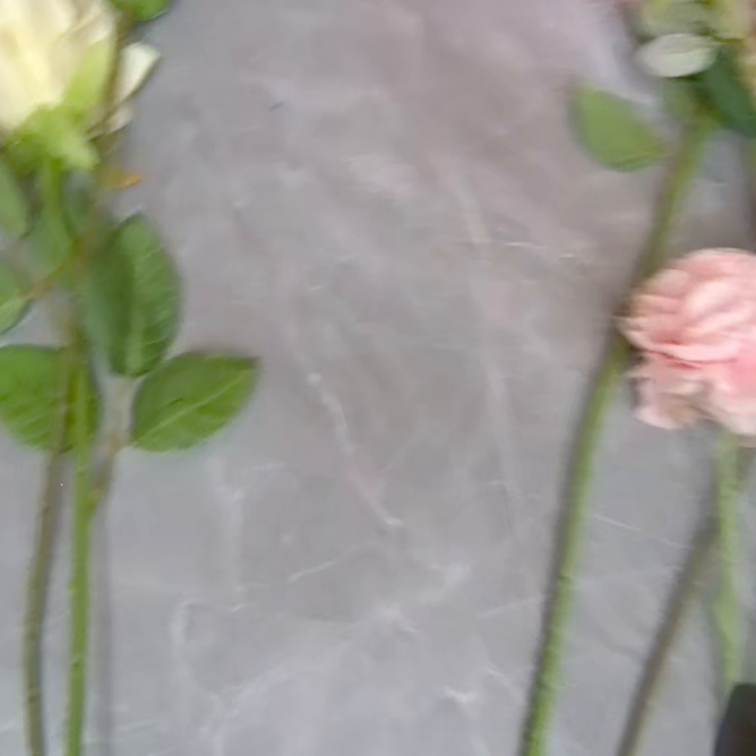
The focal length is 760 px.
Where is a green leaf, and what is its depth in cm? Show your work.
Pixel: (191, 397)
Edge pixels: (136, 399), (243, 407)
Span in pixels = √((243 - 136)² + (407 - 399)²) = 107 px
True span ≈ 3.8 cm
Distance from the camera = focal length × true span / span in pixels = 760 × 3.8 / 107 = 27.0 cm
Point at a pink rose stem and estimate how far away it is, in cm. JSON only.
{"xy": [697, 128], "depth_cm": 36.0}
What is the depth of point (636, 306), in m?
0.295
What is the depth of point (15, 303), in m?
0.285
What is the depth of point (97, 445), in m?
0.276
